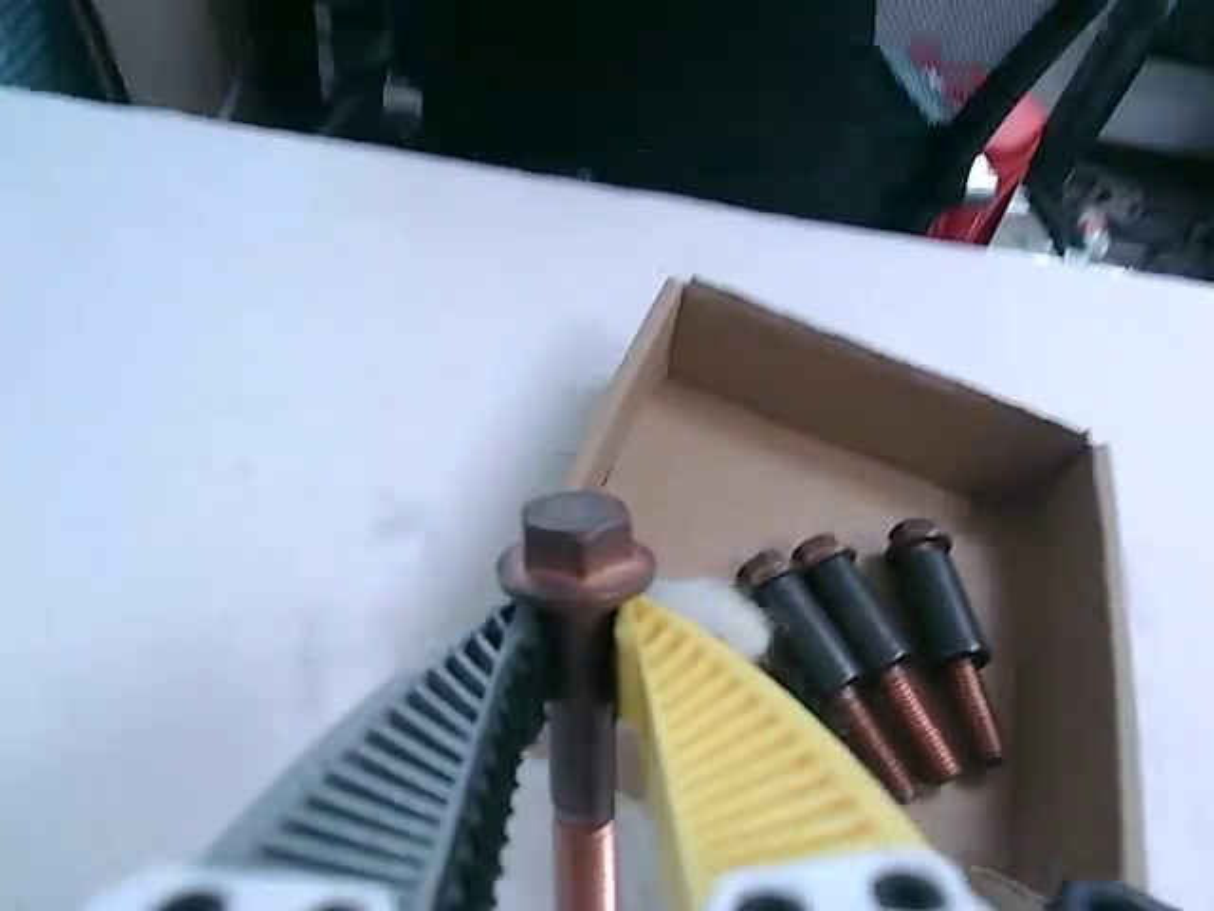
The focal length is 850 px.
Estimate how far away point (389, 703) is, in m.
0.10
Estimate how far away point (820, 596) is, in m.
0.25
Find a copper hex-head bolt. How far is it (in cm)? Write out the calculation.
Pixel: (924, 570)
Edges: (908, 519), (994, 764)
Size in pixels = sqrt((994 - 908)^2 + (764 - 519)^2) = 260 px
Physical size ≈ 7.4 cm
Distance from the camera = focal length * physical size / size in pixels = 850 * 7.4 / 260 = 24.2 cm
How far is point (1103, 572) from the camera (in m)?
0.24
